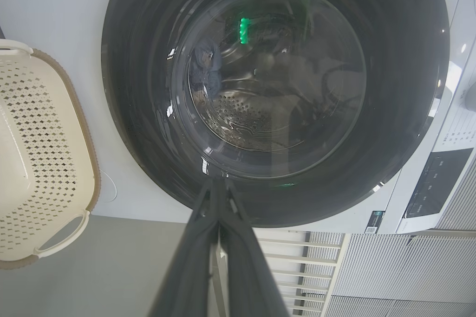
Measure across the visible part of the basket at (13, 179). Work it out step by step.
Physical size: about 30.3 cm
Opposite edges: (13, 41), (13, 268)
Size in the image = 268 - 41 = 227 px
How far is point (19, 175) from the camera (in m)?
0.425
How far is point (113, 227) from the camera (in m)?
0.667
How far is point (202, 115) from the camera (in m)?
0.393
